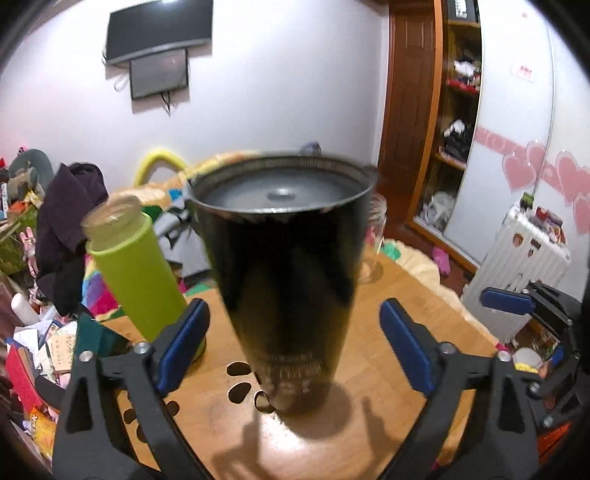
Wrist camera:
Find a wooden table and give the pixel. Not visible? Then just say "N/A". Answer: (384,373)
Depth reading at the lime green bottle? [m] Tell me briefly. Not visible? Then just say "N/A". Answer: It's 0.14 m away.
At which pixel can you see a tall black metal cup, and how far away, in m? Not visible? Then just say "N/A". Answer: (288,281), 0.07 m
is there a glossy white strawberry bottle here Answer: Nope.
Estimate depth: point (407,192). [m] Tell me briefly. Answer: About 2.07 m.
